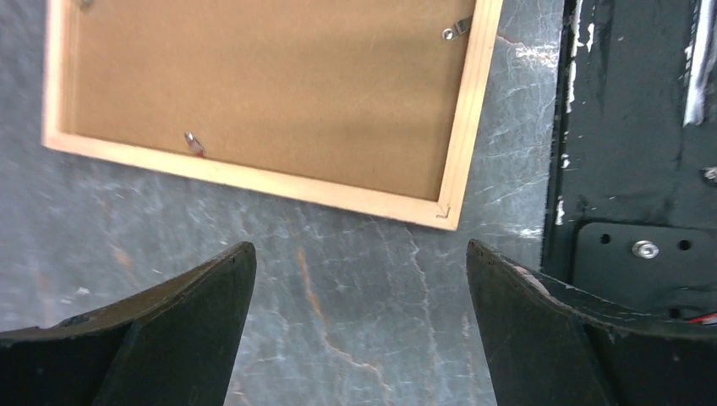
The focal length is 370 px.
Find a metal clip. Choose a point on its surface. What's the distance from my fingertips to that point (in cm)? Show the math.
Where the fingertips would meet: pixel (359, 250), depth ~ 14.9 cm
Metal clip: pixel (459, 29), depth ~ 22.4 cm
Ahead = object depth - fingertip depth = 22.4 - 14.9 = 7.5 cm
Right of the fingertips ~ 6.1 cm
Down from the fingertips ~ -12.6 cm
Straight-line distance = sqrt(ahead**2 + right**2 + down**2) = sqrt(7.5**2 + 6.1**2 + (-12.6)**2) = 15.9 cm
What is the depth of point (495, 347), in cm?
11.6
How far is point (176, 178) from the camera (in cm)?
29.3
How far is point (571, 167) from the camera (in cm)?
22.2
